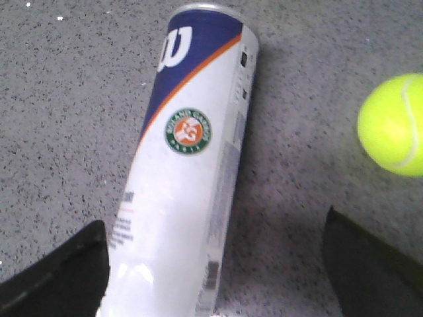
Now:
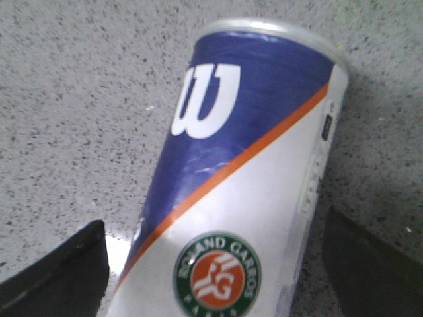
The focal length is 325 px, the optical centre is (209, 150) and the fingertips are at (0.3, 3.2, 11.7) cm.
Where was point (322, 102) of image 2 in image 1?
[238, 44]
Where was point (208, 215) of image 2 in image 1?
[180, 101]
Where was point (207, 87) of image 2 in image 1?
[174, 40]
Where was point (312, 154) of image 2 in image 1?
[236, 72]
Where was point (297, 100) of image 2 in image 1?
[223, 40]
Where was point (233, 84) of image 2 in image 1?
[188, 36]
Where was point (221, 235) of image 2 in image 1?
[187, 109]
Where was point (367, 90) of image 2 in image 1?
[281, 57]
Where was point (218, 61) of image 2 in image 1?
[179, 26]
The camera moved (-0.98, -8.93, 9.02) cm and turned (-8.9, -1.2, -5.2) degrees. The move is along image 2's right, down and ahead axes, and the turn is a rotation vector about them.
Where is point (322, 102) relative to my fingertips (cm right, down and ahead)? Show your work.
Match in image 1: (238, 44)
Lens distortion: small
With the camera's turn undone = (238, 44) rotated by (8.9, 1.2, 5.2) degrees = (260, -12)
Shift in y = -12 − 102 = -114 px
Pixels from centre = -12 − 150 = -162 px
Depth = (focal length × move down − pixels from centre × move ahead) ÷ shift = (325 × (-8.93) − (-162) × 9.02) ÷ (-114) = (-2902.25 − (-1461.24)) ÷ (-114) = -1441.01 ÷ (-114) = 12.6 cm
Right of the camera = (x − centre x) × depth ÷ focal length = (322 − 209) × 12.6 ÷ 325 = 4.4 cm
Down from the camera = (y − centre y) × depth ÷ focal length = (102 − 150) × 12.6 ÷ 325 = -1.9 cm
From the fingertips = (right, down, depth) − fingertips = (4.4, -1.9, 12.6) − (0.3, 3.2, 11.7) = (4.1, -5.1, 0.9) cm
Would the fingertips close on that exact spot? no
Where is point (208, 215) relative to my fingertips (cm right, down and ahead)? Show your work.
Match in image 1: (180, 101)
Lens distortion: small
With the camera's turn undone = (180, 101) rotated by (8.9, 1.2, 5.2) degrees = (193, 46)
Shift in y = 46 − 215 = -169 px
Pixels from centre = 46 − 150 = -104 px
Depth = (focal length × move down − pixels from centre × move ahead) ÷ shift = (325 × (-8.93) − (-104) × 9.02) ÷ (-169) = (-2902.25 − (-938.08)) ÷ (-169) = -1964.17 ÷ (-169) = 11.6 cm
Right of the camera = (x − centre x) × depth ÷ focal length = (208 − 209) × 11.6 ÷ 325 = 0.0 cm
Down from the camera = (y − centre y) × depth ÷ focal length = (215 − 150) × 11.6 ÷ 325 = 2.3 cm
From the fingertips = (right, down, depth) − fingertips = (0.0, 2.3, 11.6) − (0.3, 3.2, 11.7) = (-0.3, -0.9, -0.1) cm
Would the fingertips close on that exact spot? yes
